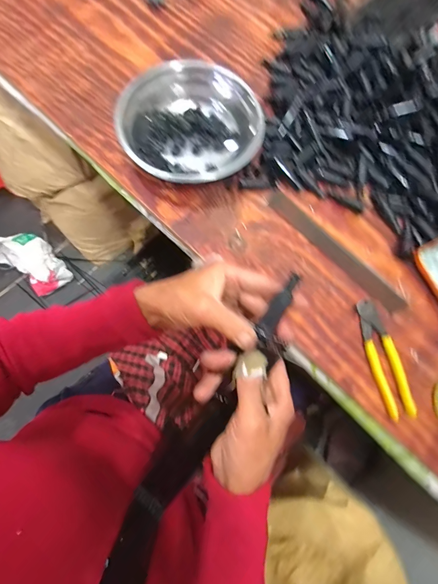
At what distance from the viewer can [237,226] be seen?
488mm

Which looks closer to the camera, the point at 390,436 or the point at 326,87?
the point at 390,436

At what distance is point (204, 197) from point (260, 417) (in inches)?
14.16

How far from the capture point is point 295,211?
0.50m

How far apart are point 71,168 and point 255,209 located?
0.64 m

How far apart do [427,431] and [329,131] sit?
1.608 feet

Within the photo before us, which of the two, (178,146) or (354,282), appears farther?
(178,146)

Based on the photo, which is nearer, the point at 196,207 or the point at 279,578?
the point at 196,207

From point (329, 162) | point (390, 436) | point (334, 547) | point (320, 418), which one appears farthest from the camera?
point (320, 418)

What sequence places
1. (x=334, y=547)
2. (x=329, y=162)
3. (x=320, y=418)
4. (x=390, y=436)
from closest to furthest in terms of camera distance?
(x=390, y=436) → (x=329, y=162) → (x=334, y=547) → (x=320, y=418)

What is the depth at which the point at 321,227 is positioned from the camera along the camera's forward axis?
0.50 metres

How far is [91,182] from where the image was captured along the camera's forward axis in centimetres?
89.3

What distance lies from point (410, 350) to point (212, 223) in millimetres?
359

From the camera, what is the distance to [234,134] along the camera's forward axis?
0.53 m

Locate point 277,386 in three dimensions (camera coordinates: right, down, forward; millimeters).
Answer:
(56, 90, 283)

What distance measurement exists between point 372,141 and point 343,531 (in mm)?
732

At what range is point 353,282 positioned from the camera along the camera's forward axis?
0.47 metres

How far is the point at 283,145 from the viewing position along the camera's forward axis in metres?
0.51

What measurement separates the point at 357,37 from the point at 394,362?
0.60m

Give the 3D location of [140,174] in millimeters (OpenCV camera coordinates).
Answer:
(-130, -195, 495)

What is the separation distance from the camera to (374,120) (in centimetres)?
51.6

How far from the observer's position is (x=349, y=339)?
1.437 ft

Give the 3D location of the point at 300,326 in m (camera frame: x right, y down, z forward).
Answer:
(0.122, 0.052, 0.450)
